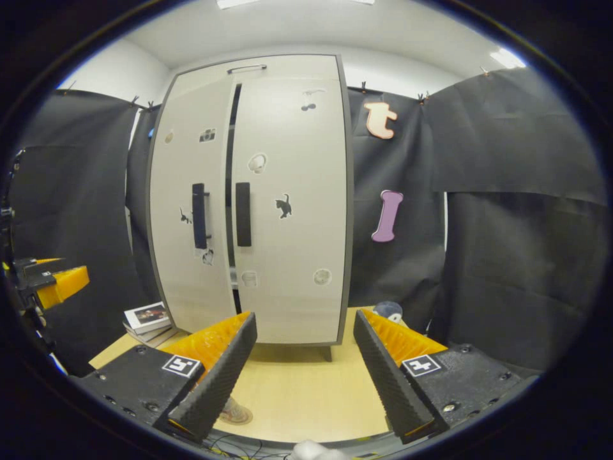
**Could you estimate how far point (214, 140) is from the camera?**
35.8 cm from the camera.

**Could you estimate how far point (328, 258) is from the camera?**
44.2 cm from the camera.

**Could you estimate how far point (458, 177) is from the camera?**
72.6 cm from the camera.

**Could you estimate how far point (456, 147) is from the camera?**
69.9 cm from the camera.

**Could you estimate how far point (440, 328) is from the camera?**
83.6 cm from the camera.

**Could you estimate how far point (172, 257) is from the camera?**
41.5 cm from the camera.

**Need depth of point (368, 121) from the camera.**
Maybe 87.9 cm.

